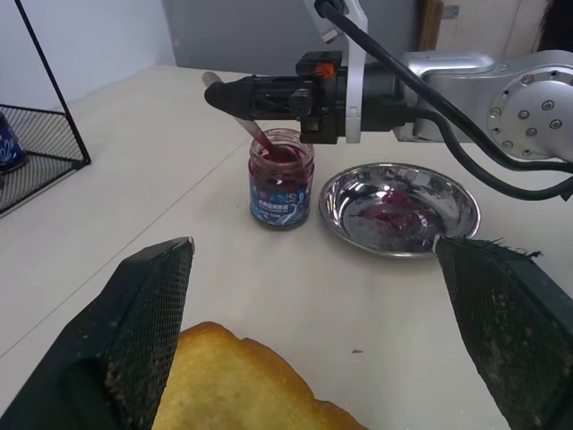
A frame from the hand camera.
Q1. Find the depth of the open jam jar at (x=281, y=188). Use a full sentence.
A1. The open jam jar at (x=281, y=188) has a depth from the camera of 0.294m.

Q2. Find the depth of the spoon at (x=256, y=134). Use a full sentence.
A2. The spoon at (x=256, y=134) has a depth from the camera of 0.288m.

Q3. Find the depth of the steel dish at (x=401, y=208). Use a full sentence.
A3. The steel dish at (x=401, y=208) has a depth from the camera of 0.336m.

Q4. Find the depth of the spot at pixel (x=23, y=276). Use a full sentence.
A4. The spot at pixel (x=23, y=276) has a depth from the camera of 0.306m.

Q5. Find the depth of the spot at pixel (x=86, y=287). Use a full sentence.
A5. The spot at pixel (x=86, y=287) has a depth from the camera of 0.292m.

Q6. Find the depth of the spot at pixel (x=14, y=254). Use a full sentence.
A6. The spot at pixel (x=14, y=254) has a depth from the camera of 0.328m.

